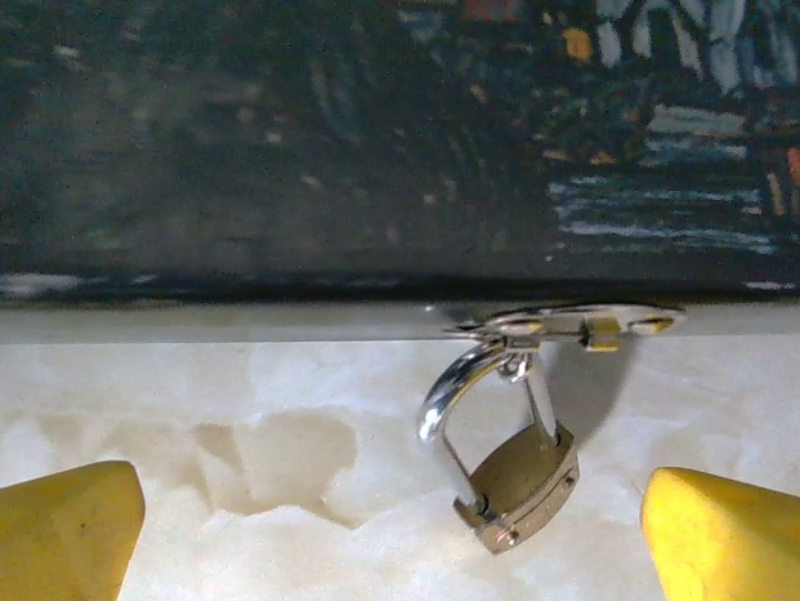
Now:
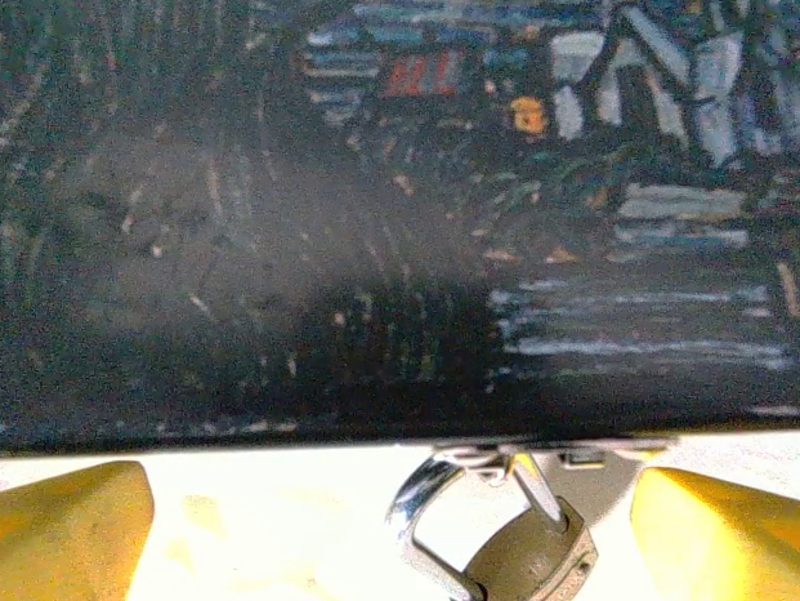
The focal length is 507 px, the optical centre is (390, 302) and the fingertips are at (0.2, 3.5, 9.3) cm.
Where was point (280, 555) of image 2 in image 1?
[290, 478]
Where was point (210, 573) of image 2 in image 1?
[222, 495]
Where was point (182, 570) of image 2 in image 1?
[194, 493]
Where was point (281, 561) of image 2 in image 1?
[292, 484]
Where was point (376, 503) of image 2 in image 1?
[387, 425]
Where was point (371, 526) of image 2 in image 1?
[381, 447]
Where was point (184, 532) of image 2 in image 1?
[197, 456]
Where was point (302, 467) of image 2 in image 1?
[314, 394]
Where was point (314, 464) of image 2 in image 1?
[327, 391]
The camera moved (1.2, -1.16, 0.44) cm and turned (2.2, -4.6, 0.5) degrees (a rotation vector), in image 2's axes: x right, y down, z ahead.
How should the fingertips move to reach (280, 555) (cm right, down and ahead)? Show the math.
In image 1: (290, 478)
Lens distortion: small
Without the rotation = (290, 478) rotated by (-2.2, 4.6, -0.5) degrees = (332, 498)
Shift in y = 498 - 555 = -57 px
Pixels from centre = 498 - 302 = 196 px
Depth = (focal length * move down - pixels from centre * move ahead) / shift = (507 * (-1.16) - 196 * 0.44) / (-57) = (-588.12 - 86.24) / (-57) = -674.36 / (-57) = 11.8 cm
Right of the camera = (x - centre x) * depth / focal length = (280 - 390) * 11.8 / 507 = -2.6 cm
Down from the camera = (y - centre y) * depth / focal length = (555 - 302) * 11.8 / 507 = 5.9 cm
From the fingertips = (right, down, depth) - fingertips = (-2.6, 5.9, 11.8) - (0.2, 3.5, 9.3) = (-2.8, 2.4, 2.5) cm
If I closed now, would that point be between the fingertips? no
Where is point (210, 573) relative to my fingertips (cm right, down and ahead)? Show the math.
In image 1: (222, 495)
Lens distortion: small
Without the rotation = (222, 495) rotated by (-2.2, 4.6, -0.5) degrees = (266, 514)
Shift in y = 514 - 573 = -59 px
Pixels from centre = 514 - 302 = 212 px
Depth = (focal length * move down - pixels from centre * move ahead) / shift = (507 * (-1.16) - 212 * 0.44) / (-59) = (-588.12 - 93.28) / (-59) = -681.4 / (-59) = 11.5 cm
Right of the camera = (x - centre x) * depth / focal length = (210 - 390) * 11.5 / 507 = -4.1 cm
Down from the camera = (y - centre y) * depth / focal length = (573 - 302) * 11.5 / 507 = 6.1 cm
From the fingertips = (right, down, depth) - fingertips = (-4.1, 6.1, 11.5) - (0.2, 3.5, 9.3) = (-4.3, 2.6, 2.2) cm
If I closed now, would that point be between the fingertips? no
